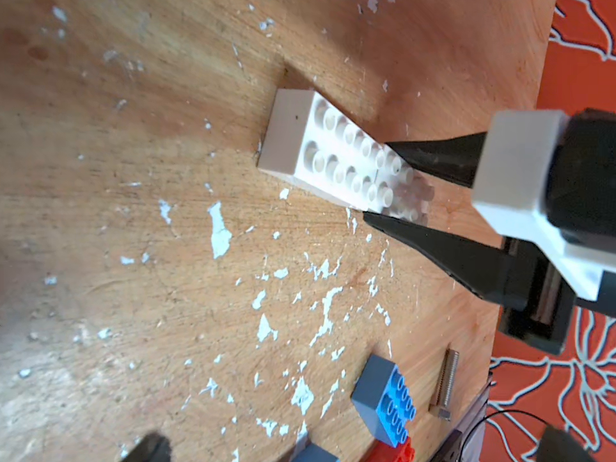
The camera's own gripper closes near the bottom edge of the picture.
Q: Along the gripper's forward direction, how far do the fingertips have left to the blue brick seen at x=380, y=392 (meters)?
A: It's 0.131 meters.
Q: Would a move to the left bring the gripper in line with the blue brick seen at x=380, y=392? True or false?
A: false
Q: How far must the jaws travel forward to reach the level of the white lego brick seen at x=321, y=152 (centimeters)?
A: It's 10.0 centimeters.
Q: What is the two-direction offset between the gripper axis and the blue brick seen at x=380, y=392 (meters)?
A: It's 0.027 meters right and 0.130 meters down in the gripper's frame.
